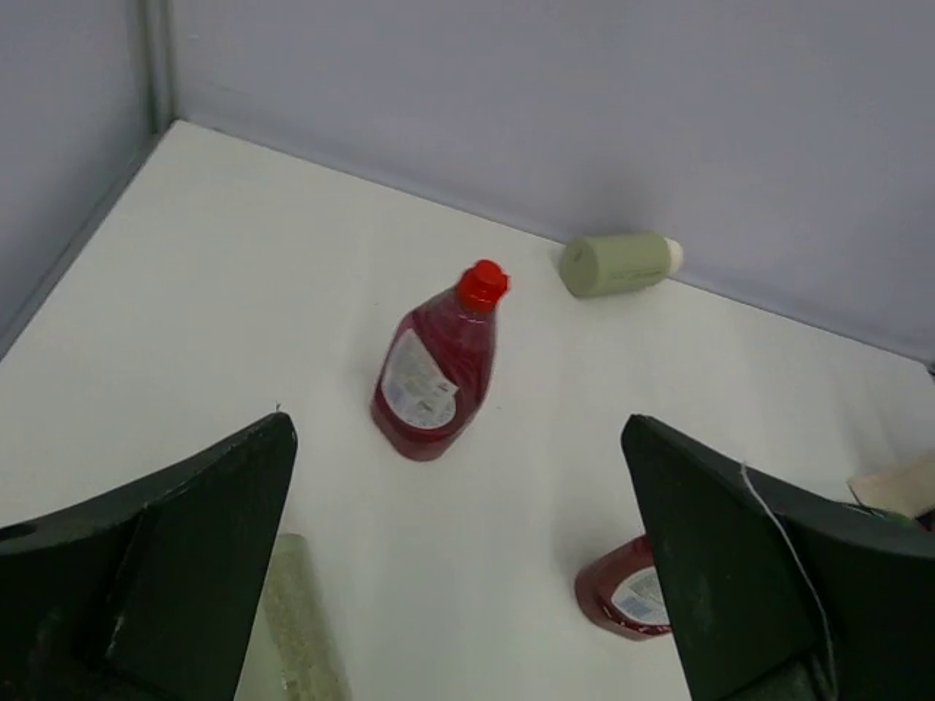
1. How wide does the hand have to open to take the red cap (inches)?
1.1
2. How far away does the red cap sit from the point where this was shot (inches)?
14.0
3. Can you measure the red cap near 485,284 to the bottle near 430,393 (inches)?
4.2
